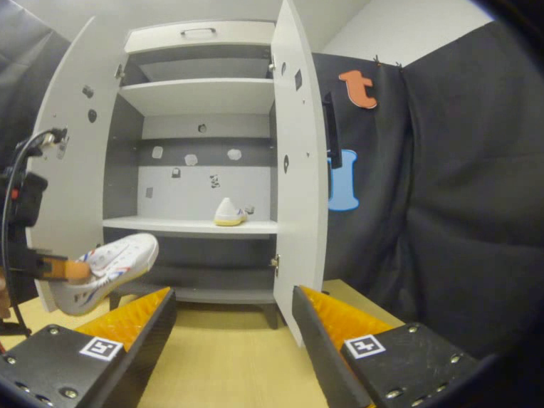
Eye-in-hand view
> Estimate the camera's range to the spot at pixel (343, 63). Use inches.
39.4 inches
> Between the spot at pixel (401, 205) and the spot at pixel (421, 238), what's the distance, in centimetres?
22.4 centimetres
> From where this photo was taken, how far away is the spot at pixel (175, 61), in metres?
0.563 metres
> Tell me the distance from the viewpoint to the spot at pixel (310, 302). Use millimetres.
129 millimetres
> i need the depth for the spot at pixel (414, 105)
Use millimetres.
982 millimetres
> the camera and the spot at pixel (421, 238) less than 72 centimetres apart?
no
